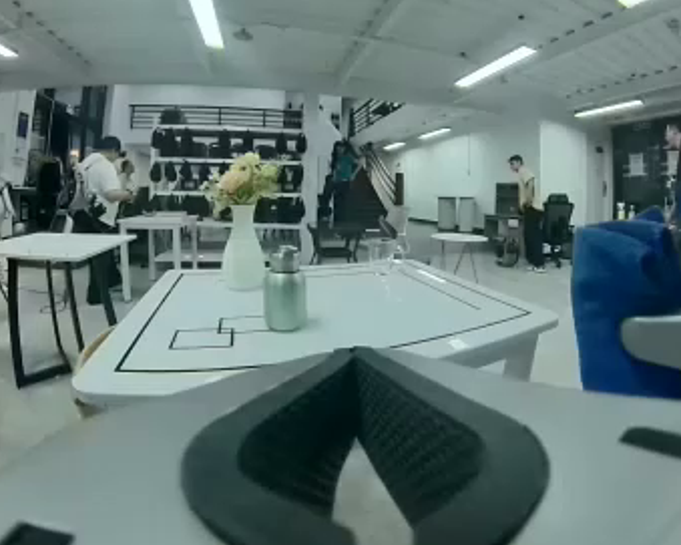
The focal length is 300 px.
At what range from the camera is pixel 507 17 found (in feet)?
6.54

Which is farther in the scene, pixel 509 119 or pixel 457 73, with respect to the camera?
pixel 509 119

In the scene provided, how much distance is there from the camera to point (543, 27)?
6.664 ft

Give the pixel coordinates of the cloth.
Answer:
(627, 300)

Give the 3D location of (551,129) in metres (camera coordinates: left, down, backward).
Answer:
(-3.327, -2.061, -3.759)

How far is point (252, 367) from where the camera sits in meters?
0.41

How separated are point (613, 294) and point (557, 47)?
154.45 inches

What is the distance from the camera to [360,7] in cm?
210.9

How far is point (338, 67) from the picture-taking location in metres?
3.40

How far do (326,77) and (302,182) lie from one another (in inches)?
62.09

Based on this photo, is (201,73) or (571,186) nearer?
(201,73)

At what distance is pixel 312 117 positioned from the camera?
370.7 centimetres

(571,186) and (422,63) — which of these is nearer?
(422,63)

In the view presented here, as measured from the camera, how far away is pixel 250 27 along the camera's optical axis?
2.36 m

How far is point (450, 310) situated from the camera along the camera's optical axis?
0.61 m

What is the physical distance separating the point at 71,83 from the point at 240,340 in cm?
494.2

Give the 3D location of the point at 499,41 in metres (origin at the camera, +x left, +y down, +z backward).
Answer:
(-1.783, -2.443, -2.438)

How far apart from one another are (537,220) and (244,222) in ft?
13.45
